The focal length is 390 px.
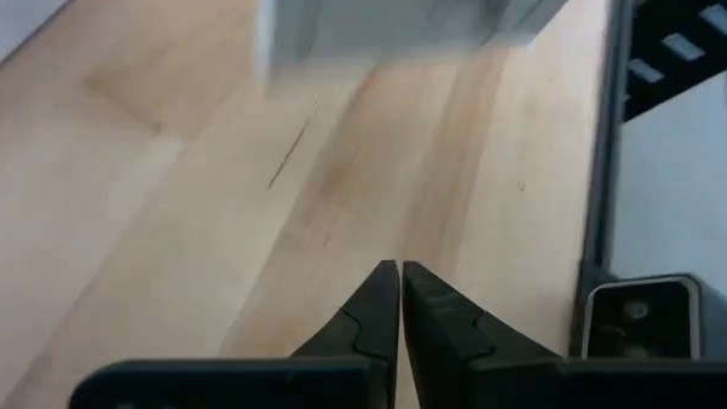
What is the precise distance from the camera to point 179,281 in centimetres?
13.1

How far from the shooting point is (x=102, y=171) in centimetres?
13.4

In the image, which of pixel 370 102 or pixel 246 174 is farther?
pixel 370 102

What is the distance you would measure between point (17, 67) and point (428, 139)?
160 mm

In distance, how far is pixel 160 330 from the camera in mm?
125

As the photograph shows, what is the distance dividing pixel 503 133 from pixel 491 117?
1.1 cm

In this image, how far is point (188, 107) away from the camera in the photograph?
15.1 cm

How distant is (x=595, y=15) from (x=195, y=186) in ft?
0.968

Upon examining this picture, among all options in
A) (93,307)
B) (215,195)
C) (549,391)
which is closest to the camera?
(549,391)

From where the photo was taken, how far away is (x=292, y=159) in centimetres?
16.0

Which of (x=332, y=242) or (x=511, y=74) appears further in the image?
(x=511, y=74)

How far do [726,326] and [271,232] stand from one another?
17.1 cm

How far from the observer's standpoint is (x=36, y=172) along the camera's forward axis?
0.126 metres

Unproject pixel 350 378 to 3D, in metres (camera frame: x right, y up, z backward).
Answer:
(-0.001, -0.015, -0.034)

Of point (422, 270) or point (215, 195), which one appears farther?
point (215, 195)

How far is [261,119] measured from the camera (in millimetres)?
161

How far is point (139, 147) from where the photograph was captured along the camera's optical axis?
14.0 cm

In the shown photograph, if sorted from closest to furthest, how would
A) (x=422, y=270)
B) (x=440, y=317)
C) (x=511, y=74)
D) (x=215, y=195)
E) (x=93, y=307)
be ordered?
(x=440, y=317) → (x=422, y=270) → (x=93, y=307) → (x=215, y=195) → (x=511, y=74)

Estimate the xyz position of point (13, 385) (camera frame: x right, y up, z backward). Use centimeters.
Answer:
(-9.8, -5.1, -10.8)

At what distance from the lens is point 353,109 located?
0.585ft

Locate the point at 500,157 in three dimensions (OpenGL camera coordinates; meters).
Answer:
(0.070, 0.024, -0.201)

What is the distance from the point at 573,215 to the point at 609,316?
0.060 meters

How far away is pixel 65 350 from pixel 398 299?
0.104 m
